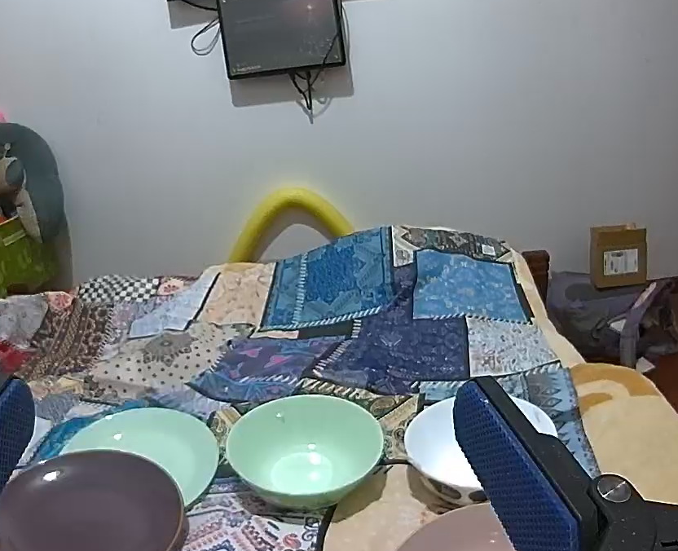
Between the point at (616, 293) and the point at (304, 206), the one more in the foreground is the point at (616, 293).
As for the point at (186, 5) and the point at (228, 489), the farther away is the point at (186, 5).
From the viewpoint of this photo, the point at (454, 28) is 1.51 m away.
